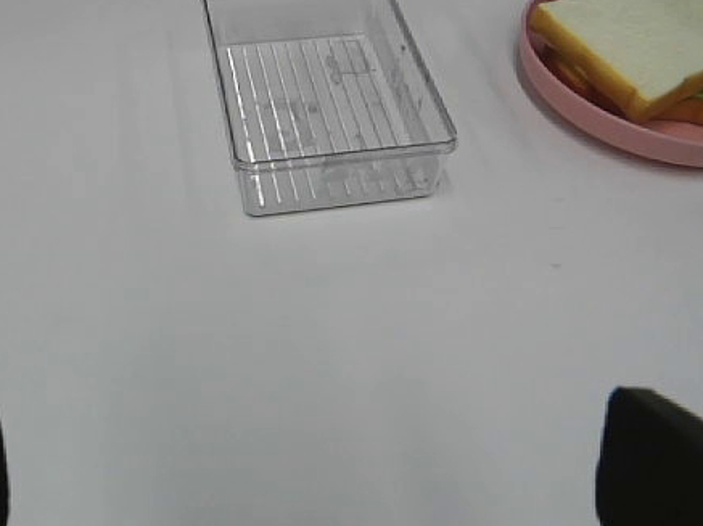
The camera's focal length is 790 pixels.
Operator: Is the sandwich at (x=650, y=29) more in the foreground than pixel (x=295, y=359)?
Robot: no
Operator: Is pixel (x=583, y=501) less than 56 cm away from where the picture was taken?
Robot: yes
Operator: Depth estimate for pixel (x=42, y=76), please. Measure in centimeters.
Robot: Depth: 54.6 cm.
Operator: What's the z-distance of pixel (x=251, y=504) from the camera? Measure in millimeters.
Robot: Roughly 369 mm from the viewpoint.
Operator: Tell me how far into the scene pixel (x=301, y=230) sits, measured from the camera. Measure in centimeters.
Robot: Approximately 47.8 cm.
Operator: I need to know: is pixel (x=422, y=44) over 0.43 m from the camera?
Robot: yes
